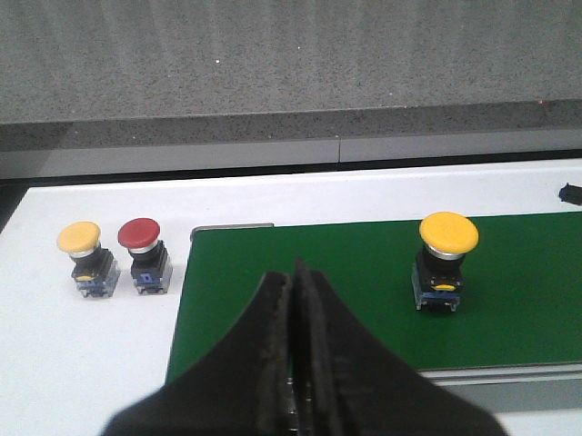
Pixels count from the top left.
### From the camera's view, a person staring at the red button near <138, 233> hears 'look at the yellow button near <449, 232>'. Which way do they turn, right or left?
Right.

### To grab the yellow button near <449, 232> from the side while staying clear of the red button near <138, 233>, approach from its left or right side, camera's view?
Right.

